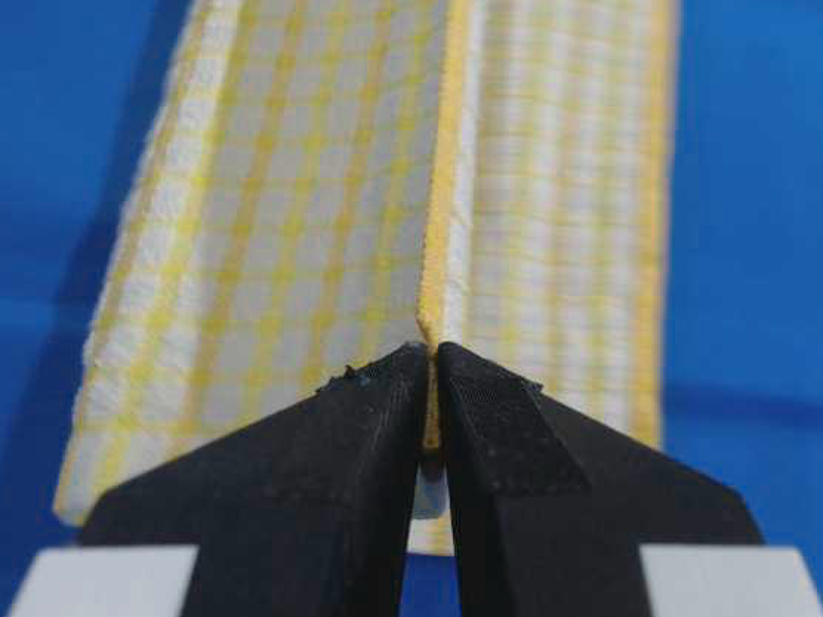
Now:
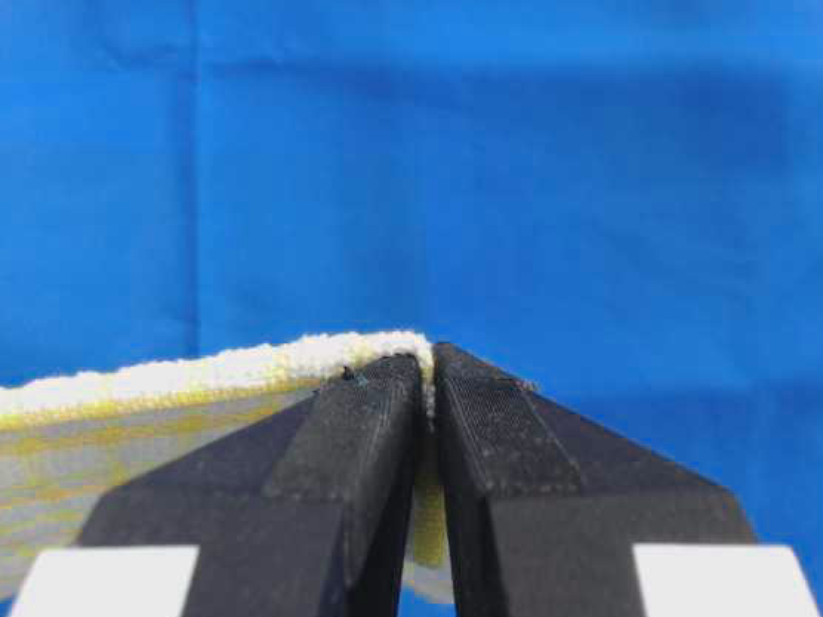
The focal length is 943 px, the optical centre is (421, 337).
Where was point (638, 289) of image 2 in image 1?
out of view
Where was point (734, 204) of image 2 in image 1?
out of view
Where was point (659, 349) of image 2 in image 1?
out of view
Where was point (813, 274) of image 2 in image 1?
out of view
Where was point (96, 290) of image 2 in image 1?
out of view
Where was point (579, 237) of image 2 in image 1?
out of view
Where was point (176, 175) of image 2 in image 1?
out of view
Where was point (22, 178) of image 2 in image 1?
out of view
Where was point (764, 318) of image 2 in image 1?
out of view
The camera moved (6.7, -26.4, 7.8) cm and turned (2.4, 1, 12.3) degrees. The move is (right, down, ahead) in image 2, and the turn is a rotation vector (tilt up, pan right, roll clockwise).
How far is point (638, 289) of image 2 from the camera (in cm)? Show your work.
In image 1: out of view, so can't triangulate
Estimated depth ≈ 33.8 cm
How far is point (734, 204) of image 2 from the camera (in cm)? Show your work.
In image 1: out of view, so can't triangulate
Estimated depth ≈ 35.7 cm
